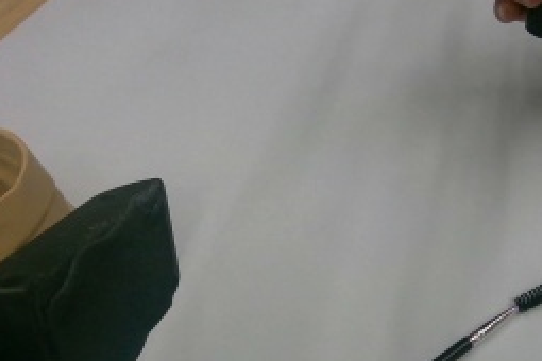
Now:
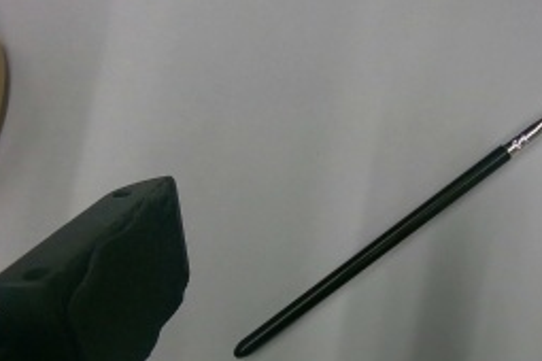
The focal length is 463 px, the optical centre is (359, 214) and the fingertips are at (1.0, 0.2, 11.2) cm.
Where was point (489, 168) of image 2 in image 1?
[457, 353]
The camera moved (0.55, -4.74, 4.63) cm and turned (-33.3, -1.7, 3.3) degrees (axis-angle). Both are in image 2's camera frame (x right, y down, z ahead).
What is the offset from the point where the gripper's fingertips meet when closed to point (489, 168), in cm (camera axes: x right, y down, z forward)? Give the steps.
In image 1: (457, 353)
Lens distortion: small
Corrected for the turn = (457, 353) rotated by (33.3, 1.7, -3.3) degrees = (472, 70)
Shift in y = 70 - 168 = -98 px
Pixels from centre = 70 - 214 = -144 px
Depth = (focal length × move down - pixels from centre × move ahead) / shift = (463 × (-4.74) - (-144) × 4.63) / (-98) = (-2194.62 - (-666.72)) / (-98) = -1527.9 / (-98) = 15.6 cm
Right of the camera = (x - centre x) × depth / focal length = (489 - 359) × 15.6 / 463 = 4.4 cm
Down from the camera = (y - centre y) × depth / focal length = (168 - 214) × 15.6 / 463 = -1.5 cm
Offset = (right, down, depth) - fingertips = (4.4, -1.5, 15.6) - (1.0, 0.2, 11.2) = (3.4, -1.7, 4.4) cm
Is that point where the fingertips would close? no
